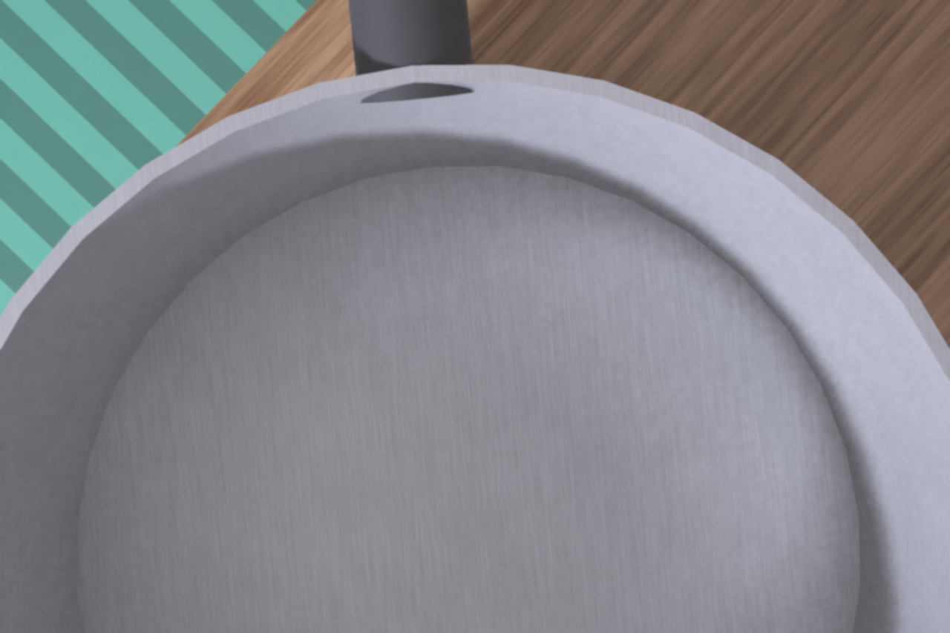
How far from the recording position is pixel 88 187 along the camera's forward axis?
54.96 inches

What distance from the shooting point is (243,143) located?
1.142 ft

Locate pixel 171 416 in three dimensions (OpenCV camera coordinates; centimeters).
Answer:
(-7.3, 2.4, 44.4)

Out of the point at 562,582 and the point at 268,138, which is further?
the point at 562,582

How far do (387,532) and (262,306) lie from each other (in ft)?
0.20

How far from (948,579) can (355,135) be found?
14.9 cm

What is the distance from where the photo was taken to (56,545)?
0.42m

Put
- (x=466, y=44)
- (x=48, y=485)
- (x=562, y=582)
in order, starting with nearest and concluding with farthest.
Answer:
(x=466, y=44) < (x=48, y=485) < (x=562, y=582)

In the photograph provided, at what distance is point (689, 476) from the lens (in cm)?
44.3

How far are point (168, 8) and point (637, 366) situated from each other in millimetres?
1023

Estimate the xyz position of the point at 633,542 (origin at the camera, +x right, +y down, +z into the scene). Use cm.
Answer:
(3.8, 5.4, 44.3)

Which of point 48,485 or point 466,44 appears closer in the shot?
point 466,44

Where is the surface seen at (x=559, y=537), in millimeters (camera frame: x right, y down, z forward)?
(20, 53, 443)

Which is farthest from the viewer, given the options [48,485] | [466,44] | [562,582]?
[562,582]

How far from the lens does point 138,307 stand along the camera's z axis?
41.6 centimetres

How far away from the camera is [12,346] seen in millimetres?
340

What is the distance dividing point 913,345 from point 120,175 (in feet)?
3.66

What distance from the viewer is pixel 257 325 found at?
44.5 cm

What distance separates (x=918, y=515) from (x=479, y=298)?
0.12 m

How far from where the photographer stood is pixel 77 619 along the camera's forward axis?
1.438 feet

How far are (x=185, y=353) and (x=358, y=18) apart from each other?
0.13m

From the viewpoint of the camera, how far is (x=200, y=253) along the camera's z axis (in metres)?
0.42

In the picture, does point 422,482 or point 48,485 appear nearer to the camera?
point 48,485
